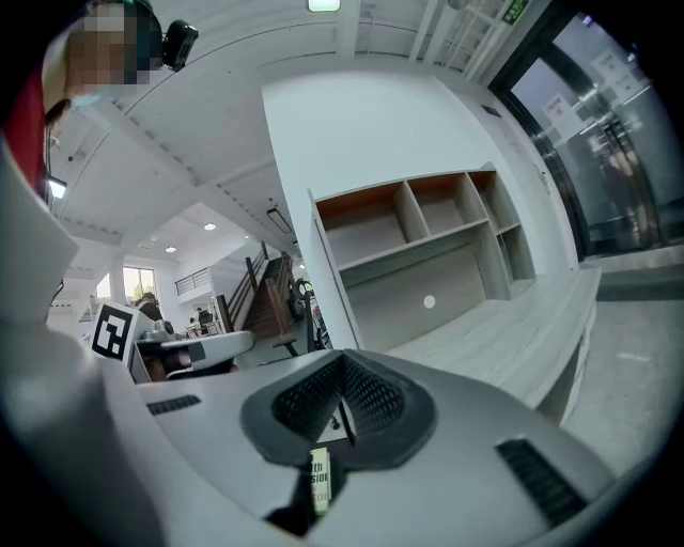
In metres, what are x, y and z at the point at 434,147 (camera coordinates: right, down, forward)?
(0.474, -0.632, 0.640)

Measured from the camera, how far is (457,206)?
0.599 metres

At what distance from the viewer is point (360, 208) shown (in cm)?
58.7

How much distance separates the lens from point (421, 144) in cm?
63.7

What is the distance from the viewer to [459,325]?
20.06 inches

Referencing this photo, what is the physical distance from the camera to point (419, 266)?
1.901 ft

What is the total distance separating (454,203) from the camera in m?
0.608

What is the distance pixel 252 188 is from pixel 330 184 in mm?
2424

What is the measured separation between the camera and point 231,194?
2184 mm

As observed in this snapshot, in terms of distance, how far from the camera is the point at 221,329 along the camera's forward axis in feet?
10.323

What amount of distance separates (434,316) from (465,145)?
0.984 meters

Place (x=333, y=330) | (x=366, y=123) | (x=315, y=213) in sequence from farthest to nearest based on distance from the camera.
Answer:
1. (x=366, y=123)
2. (x=333, y=330)
3. (x=315, y=213)

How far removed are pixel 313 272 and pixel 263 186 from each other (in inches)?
100.69

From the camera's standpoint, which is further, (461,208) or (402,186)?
(461,208)

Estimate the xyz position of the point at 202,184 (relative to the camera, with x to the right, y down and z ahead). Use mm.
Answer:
(-1807, -1130, 1553)

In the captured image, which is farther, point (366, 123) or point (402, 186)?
point (366, 123)

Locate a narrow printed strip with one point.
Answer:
(319, 475)

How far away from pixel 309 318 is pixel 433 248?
83.7 centimetres
